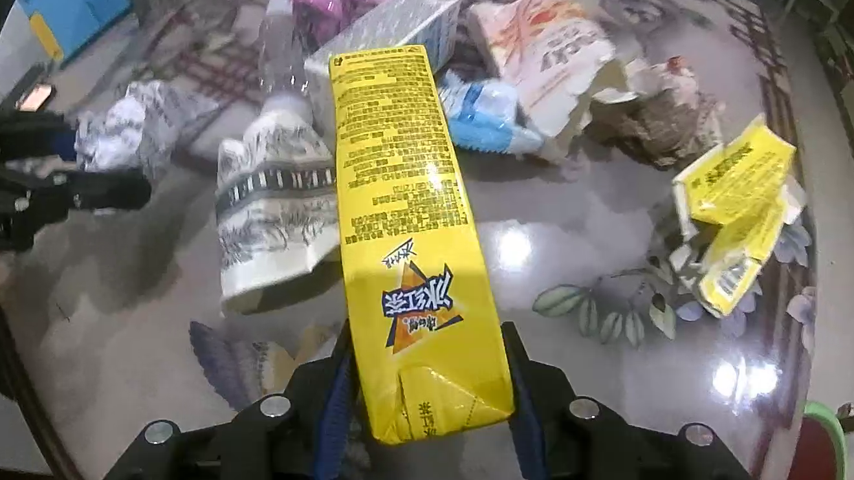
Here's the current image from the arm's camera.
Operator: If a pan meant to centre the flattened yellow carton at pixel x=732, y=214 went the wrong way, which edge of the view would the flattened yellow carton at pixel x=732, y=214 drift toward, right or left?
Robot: right
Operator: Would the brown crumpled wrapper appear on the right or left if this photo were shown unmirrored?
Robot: right
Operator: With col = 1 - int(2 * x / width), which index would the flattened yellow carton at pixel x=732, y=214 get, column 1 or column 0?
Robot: column 0
